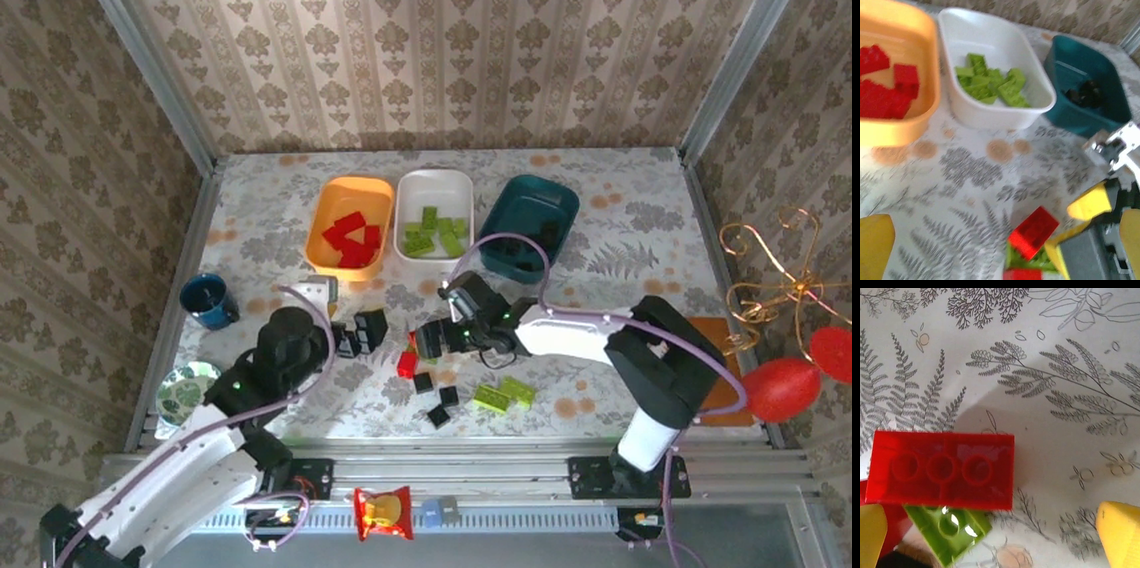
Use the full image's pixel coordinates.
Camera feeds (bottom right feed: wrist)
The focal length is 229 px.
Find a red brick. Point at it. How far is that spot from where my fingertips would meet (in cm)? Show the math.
Where the fingertips would meet: at (991, 514), depth ≈ 9.3 cm
Red brick: at (940, 470), depth ≈ 10.0 cm
Ahead = object depth − fingertip depth = 10.0 − 9.3 = 0.7 cm
Right of the fingertips ≈ -2.2 cm
Down from the fingertips ≈ -1.7 cm
Total distance = √(ahead² + right² + down²) = √(0.7² + (-2.2)² + (-1.7)²) = 2.9 cm
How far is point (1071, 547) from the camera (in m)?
0.106
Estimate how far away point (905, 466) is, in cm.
10.2
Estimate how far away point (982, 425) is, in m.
0.125
